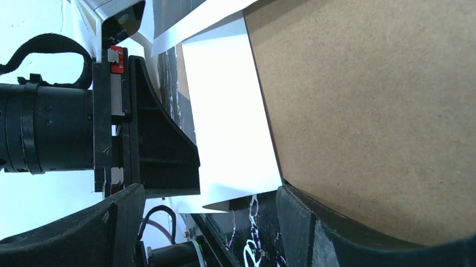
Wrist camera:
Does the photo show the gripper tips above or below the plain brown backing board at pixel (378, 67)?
below

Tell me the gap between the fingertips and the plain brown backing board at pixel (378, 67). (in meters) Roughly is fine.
0.10 meters

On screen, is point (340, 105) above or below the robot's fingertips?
above

